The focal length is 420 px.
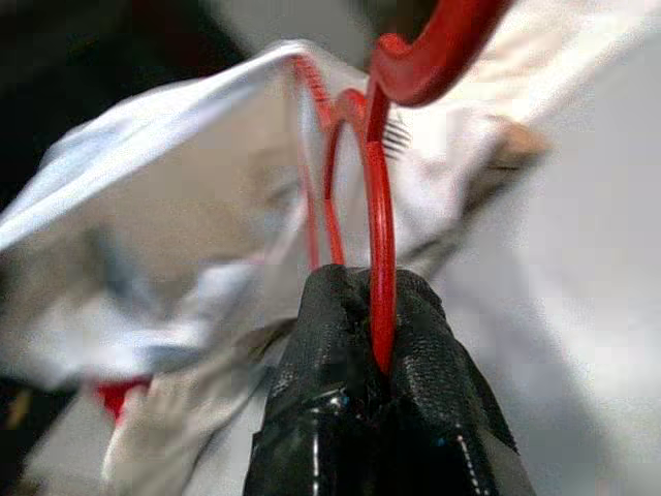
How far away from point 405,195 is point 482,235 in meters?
0.060

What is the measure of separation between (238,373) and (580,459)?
262mm

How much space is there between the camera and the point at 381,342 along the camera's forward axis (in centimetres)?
6.6

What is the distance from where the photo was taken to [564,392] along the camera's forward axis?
17.7 cm

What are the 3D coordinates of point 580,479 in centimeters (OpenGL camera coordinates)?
(9.1, -8.6, -15.1)

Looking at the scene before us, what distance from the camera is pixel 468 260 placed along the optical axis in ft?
0.921

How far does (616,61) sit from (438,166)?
6.91 inches

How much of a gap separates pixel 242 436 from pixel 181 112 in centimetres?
24.2

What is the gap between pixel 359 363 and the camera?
60 millimetres

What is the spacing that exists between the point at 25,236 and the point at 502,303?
243mm

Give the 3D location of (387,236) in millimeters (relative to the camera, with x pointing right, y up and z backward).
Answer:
(10, 1, -70)

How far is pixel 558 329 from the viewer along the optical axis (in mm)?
200

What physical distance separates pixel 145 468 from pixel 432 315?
349mm

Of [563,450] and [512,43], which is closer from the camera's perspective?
[563,450]

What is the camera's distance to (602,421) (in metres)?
0.160

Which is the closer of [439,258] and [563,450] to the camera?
[563,450]

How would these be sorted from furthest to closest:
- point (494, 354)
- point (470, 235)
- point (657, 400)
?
point (470, 235) → point (494, 354) → point (657, 400)

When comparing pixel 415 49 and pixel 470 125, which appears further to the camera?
pixel 470 125

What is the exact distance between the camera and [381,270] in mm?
69

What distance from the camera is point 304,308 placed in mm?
76

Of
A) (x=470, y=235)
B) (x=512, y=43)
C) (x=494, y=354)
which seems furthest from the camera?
(x=512, y=43)

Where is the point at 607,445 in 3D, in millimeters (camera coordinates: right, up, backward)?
(102, -74, -153)

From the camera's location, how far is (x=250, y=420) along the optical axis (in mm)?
323
